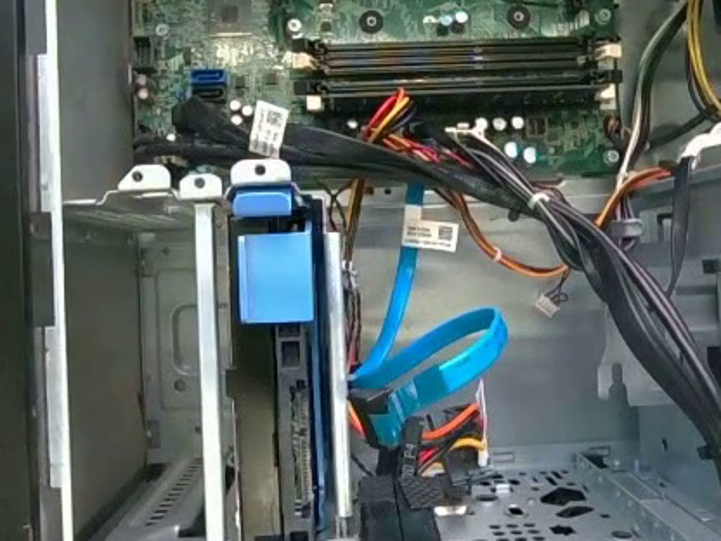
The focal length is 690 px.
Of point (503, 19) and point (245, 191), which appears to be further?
point (503, 19)

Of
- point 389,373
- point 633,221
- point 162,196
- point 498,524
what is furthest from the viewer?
point 633,221

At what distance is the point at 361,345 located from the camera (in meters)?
0.34

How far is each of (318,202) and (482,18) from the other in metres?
0.18

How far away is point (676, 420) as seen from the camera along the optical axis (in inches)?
12.31

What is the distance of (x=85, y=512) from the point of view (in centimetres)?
24.4

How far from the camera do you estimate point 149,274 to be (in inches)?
13.88

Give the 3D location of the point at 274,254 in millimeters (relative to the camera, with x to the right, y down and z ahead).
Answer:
(-25, -5, 202)

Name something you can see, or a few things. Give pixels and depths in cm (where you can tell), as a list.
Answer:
- looping blue wire (432, 349)
- disk (298, 410): 20.8 cm

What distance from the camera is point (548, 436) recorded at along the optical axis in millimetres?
363

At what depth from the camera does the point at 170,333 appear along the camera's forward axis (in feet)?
1.16

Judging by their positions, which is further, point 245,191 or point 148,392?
point 148,392

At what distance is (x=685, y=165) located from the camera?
0.28m

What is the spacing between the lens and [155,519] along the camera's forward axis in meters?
0.25

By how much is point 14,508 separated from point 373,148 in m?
0.17

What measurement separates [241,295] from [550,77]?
0.703ft

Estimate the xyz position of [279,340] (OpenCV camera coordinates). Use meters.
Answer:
(-0.024, 0.021, 0.206)

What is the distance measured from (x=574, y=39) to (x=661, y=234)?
0.11 m
